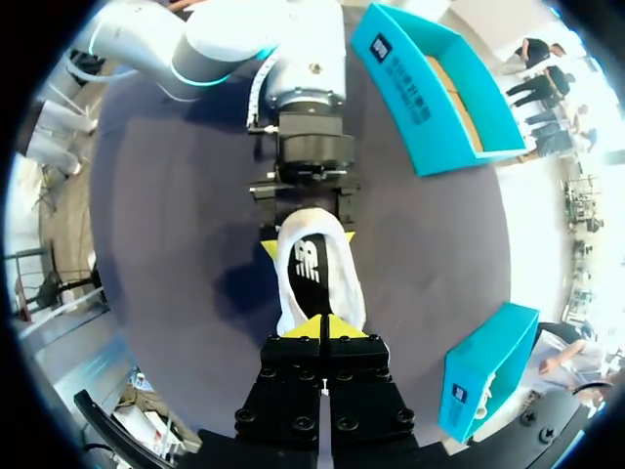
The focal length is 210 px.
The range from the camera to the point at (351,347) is 0.081 meters.
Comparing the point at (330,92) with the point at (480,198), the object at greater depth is the point at (480,198).
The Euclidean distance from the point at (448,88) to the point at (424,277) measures 0.500 meters.
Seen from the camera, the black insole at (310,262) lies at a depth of 0.263 meters.
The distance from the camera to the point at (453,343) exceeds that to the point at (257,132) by 0.180 meters.
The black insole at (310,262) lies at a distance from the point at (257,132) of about 0.172 meters.
